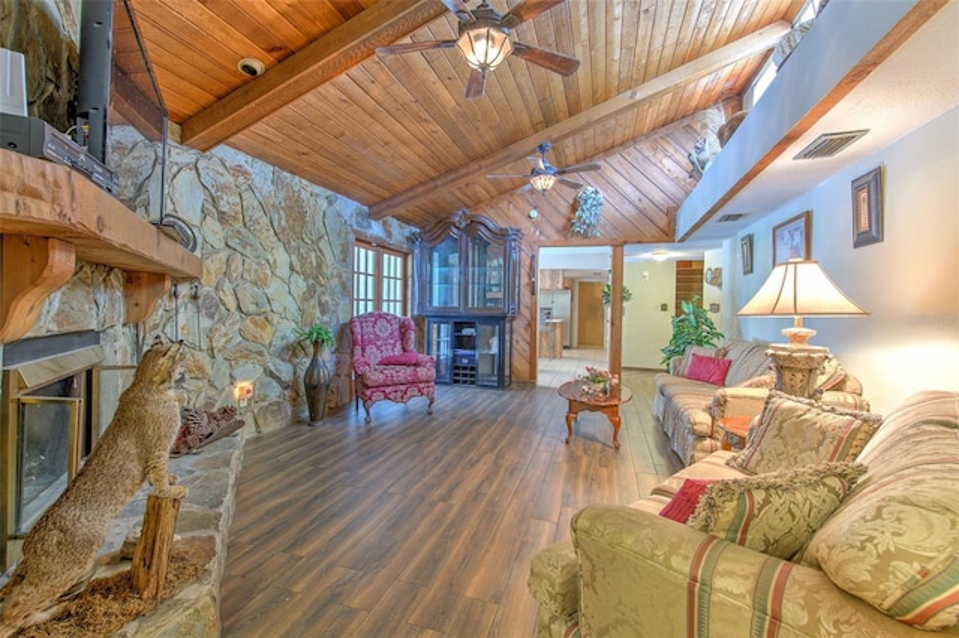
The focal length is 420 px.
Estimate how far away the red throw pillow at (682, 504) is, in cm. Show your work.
Endpoints: (701, 479), (671, 520)
Actual size ≈ 14.9 cm
Size in pixels = √((701 - 671)² + (520 - 479)²) = 51 px
Distance = focal length × actual size / size in pixels = 420 × 14.9 / 51 = 122.7 cm
